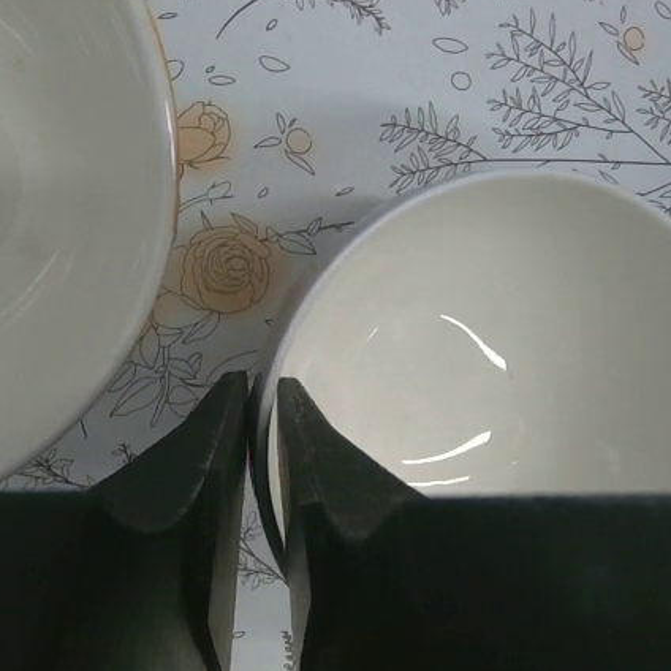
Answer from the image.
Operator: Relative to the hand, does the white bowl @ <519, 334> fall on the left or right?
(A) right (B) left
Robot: A
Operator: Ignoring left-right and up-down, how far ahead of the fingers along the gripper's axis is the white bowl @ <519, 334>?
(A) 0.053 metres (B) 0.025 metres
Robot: B
